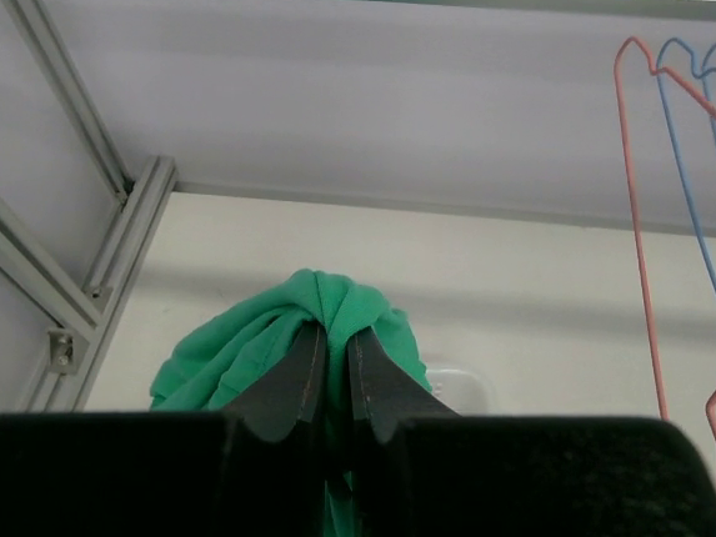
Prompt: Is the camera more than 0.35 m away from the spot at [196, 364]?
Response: no

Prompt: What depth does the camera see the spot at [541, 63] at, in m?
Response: I'd estimate 0.578 m.

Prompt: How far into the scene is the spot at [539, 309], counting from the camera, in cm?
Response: The spot at [539, 309] sits about 68.1 cm away.

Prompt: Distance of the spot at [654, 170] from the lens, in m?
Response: The camera is 0.703 m from the spot at [654, 170].

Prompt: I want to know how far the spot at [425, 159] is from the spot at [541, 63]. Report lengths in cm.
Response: It's about 20.1 cm.

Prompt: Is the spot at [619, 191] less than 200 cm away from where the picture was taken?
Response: yes

